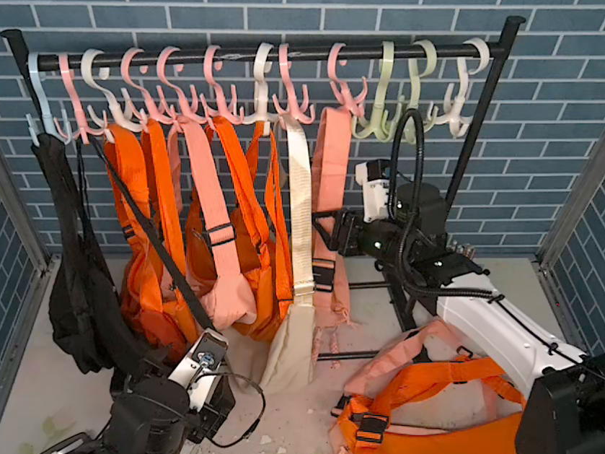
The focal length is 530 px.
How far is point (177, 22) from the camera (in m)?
0.87
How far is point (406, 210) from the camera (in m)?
0.70
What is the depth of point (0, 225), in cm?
111.0
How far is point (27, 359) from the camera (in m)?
1.06
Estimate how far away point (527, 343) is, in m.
0.57
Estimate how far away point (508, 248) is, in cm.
127.3
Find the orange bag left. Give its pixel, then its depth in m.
(156, 299), 0.882 m
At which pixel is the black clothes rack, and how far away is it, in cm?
(34, 60), 64.4 cm
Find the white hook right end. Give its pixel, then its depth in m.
(453, 115), 0.769 m
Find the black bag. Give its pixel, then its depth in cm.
(88, 325), 83.8 cm
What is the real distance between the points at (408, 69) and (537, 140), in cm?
46.3
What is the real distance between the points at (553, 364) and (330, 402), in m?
0.51
